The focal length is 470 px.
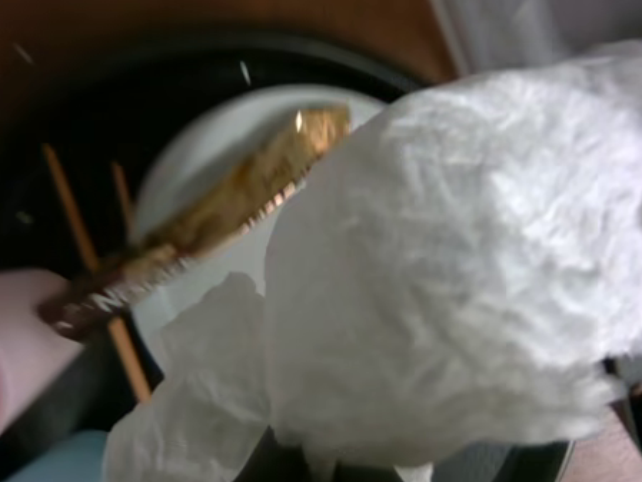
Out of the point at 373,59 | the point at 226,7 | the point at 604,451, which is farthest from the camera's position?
the point at 604,451

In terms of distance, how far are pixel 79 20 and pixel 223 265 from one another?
0.500ft

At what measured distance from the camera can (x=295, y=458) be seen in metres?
0.064

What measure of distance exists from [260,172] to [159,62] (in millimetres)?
78

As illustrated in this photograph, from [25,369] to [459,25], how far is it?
0.847 ft

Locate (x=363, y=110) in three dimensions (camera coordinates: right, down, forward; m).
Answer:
(0.021, -0.062, 0.222)

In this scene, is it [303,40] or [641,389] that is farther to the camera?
[641,389]

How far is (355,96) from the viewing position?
221 millimetres

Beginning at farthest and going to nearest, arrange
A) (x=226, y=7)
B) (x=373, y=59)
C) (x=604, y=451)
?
(x=604, y=451) → (x=226, y=7) → (x=373, y=59)

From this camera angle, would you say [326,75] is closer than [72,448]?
Yes

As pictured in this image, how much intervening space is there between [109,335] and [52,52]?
0.162 m

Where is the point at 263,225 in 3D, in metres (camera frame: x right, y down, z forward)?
(-0.031, -0.009, 0.253)

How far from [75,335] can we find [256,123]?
0.146 m

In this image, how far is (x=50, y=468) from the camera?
9.31 inches

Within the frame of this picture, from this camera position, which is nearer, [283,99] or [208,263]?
[283,99]

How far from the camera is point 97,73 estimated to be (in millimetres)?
233

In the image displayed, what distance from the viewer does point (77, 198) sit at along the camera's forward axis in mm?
258

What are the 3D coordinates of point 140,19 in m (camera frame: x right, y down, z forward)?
(-0.096, -0.118, 0.244)

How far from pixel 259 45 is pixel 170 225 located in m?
0.099

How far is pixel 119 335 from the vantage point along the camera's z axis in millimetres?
269

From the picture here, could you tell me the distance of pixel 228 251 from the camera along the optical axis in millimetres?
257

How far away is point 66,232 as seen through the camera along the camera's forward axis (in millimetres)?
263

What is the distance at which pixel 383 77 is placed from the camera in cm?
22.0
